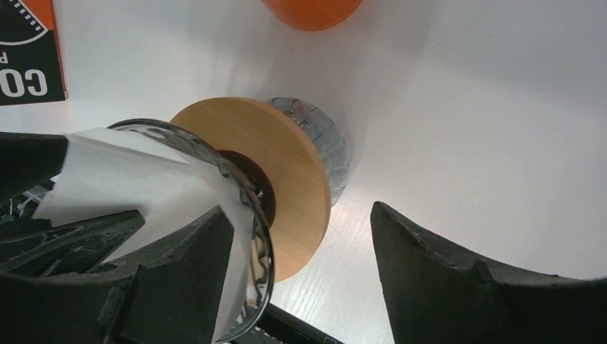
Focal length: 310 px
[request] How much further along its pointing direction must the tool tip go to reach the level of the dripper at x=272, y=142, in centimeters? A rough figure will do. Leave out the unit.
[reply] 4
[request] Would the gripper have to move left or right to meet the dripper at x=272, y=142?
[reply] left
